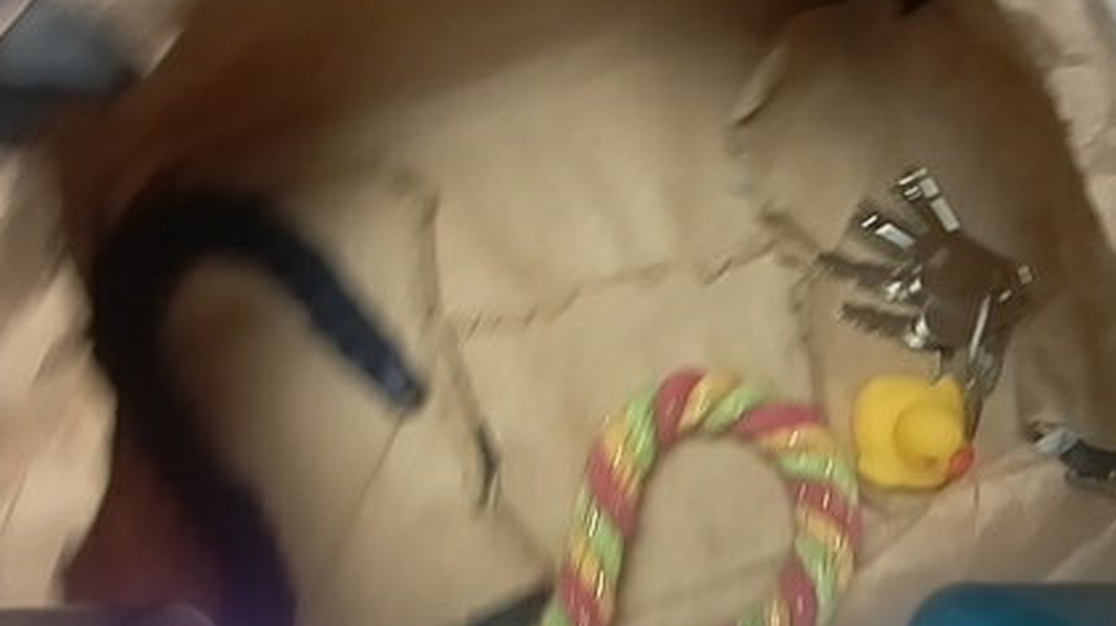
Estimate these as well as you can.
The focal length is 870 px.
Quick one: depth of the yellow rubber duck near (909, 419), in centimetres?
23.8 centimetres from the camera.
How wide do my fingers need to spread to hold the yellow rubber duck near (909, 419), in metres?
Around 0.029 metres across.
